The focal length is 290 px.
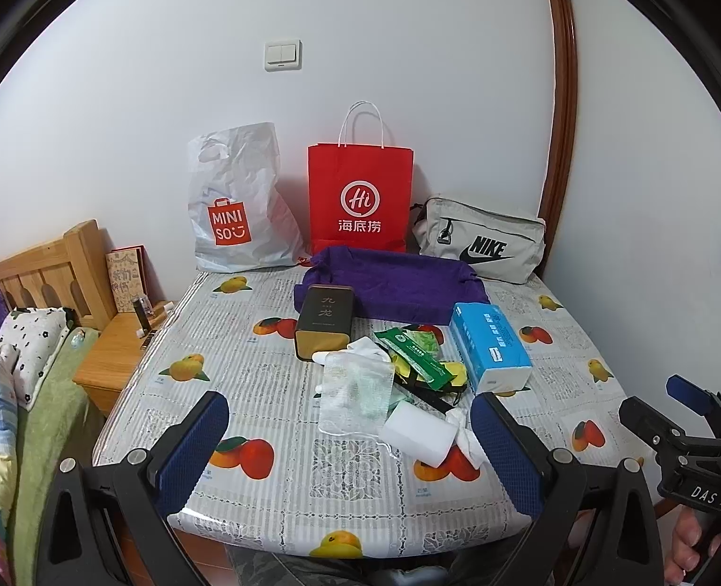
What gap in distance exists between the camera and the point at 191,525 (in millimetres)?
197

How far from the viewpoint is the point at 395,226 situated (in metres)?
0.66

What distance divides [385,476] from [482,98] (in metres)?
0.87

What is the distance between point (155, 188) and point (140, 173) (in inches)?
2.89

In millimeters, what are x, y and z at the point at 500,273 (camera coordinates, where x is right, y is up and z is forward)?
(354, 53, 670)

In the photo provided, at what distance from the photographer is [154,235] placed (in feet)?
2.34

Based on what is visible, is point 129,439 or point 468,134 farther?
point 468,134

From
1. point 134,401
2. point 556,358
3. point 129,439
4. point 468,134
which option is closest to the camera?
point 129,439

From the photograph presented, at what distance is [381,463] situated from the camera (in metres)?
0.29

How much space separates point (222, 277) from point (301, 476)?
484 mm

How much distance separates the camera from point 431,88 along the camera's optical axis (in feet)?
1.98

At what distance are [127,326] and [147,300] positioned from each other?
0.390 ft

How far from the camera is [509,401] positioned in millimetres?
370

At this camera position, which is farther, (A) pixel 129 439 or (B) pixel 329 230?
(B) pixel 329 230

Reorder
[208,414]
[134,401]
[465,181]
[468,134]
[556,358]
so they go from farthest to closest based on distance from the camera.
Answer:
[465,181] → [468,134] → [556,358] → [134,401] → [208,414]

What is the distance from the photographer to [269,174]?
52.2 centimetres

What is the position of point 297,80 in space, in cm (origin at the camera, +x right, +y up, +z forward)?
(-14.9, 53.1, 56.5)

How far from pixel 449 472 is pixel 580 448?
22.0 centimetres

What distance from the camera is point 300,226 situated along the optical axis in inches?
29.68

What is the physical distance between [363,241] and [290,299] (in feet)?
0.76

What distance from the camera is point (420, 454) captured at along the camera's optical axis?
0.28m

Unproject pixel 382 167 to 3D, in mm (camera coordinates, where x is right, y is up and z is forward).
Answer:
(50, 273, 586)

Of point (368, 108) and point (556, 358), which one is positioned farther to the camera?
point (368, 108)
